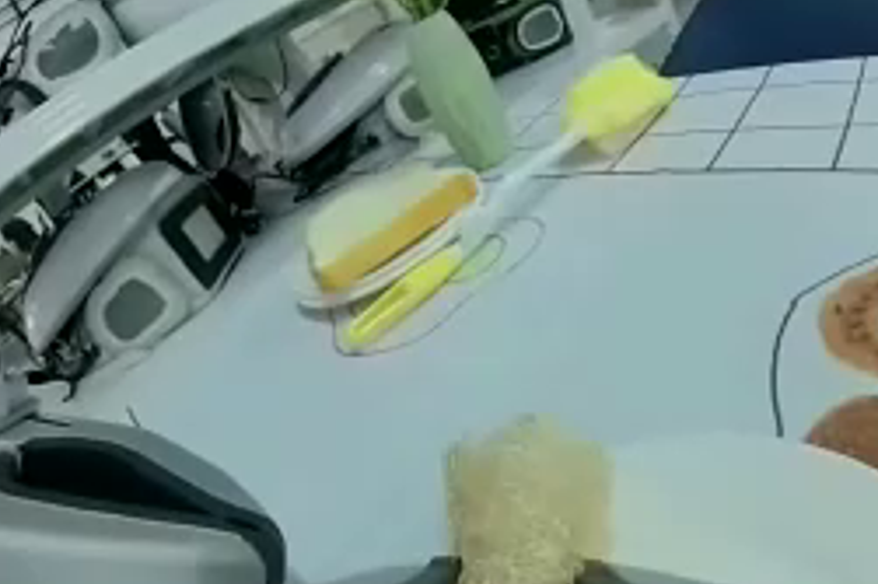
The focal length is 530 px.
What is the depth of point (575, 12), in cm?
144.4
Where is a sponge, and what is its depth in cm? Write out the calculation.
Location: (390, 211)
Endpoints: (311, 263), (454, 168)
Apparent size = √((454 − 311)² + (263 − 168)²) = 172 px
Real size ≈ 10.6 cm
Depth = focal length × real size ÷ apparent size = 530 × 10.6 ÷ 172 = 32.7 cm
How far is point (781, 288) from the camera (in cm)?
19.3
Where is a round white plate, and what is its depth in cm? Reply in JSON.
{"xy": [788, 522], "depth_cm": 12.0}
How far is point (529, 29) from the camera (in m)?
1.306
